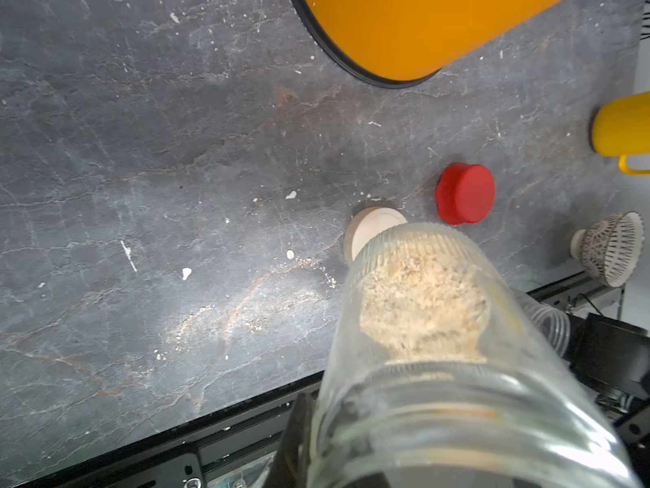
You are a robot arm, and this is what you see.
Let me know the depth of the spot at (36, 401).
The camera is 21.1 cm from the spot at (36, 401).

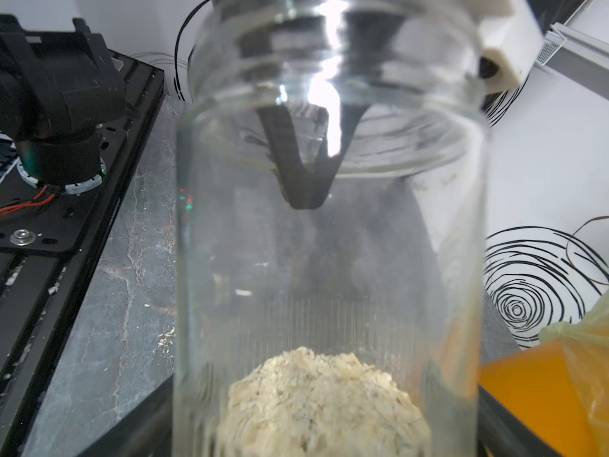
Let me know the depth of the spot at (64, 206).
The camera is 28.3 cm from the spot at (64, 206).

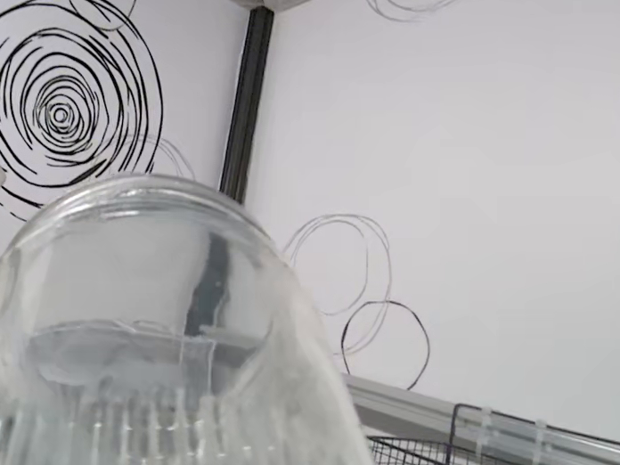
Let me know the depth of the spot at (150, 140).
The camera is 89.2 cm from the spot at (150, 140).

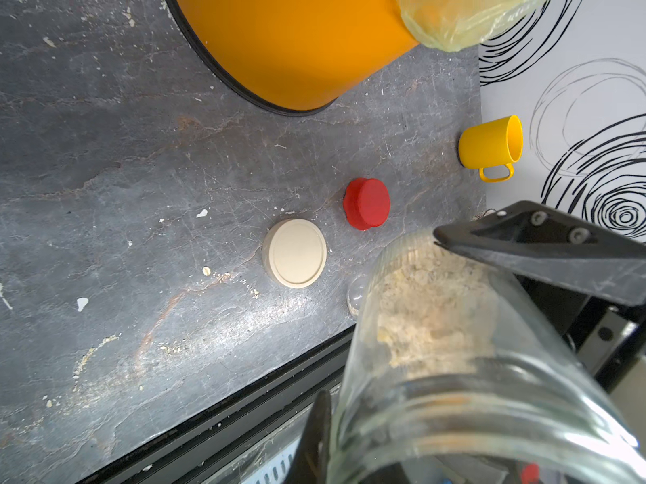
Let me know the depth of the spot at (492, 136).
The camera is 48.9 cm from the spot at (492, 136).

